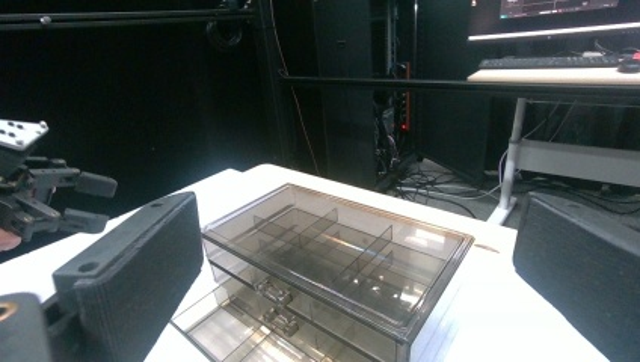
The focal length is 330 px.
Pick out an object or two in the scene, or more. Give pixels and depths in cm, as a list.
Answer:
- drawer box (332, 264): 28.8 cm

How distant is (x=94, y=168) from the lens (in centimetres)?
108.2

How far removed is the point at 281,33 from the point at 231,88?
374mm

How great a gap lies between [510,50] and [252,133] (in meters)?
1.34

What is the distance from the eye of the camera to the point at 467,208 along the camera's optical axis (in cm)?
177.2

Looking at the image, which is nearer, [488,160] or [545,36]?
[545,36]

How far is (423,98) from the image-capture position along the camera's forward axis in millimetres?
2132

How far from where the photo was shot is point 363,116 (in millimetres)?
1741

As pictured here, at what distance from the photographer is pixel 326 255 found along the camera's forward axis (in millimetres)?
304

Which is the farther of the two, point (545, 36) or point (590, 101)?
point (545, 36)

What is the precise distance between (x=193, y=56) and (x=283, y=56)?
1.499 feet

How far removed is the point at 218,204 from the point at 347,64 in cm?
126.7

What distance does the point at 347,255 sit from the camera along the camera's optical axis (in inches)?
12.07

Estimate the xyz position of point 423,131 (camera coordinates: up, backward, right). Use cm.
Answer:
(33.8, -220.8, 70.5)

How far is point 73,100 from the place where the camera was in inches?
39.55

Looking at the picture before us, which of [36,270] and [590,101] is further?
[590,101]

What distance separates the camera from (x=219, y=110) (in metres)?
1.41

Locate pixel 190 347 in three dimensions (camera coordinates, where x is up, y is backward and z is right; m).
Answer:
(-0.157, -0.307, -0.121)
